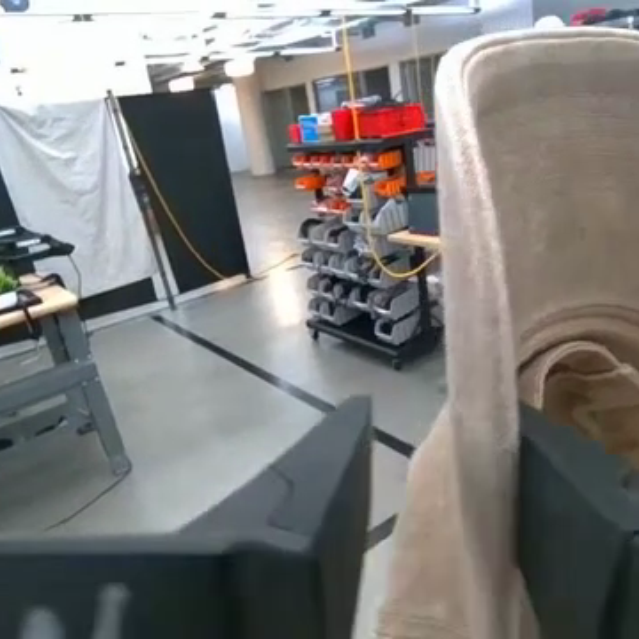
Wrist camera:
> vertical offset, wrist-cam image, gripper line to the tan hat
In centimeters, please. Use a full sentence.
In the wrist camera image, the vertical offset of the tan hat from the gripper's pointing line is 5 centimetres up.
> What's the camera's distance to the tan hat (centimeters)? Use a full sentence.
The tan hat is at a depth of 15 centimetres.
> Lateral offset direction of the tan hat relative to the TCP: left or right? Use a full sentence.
Measured against the claw, the tan hat lies right.
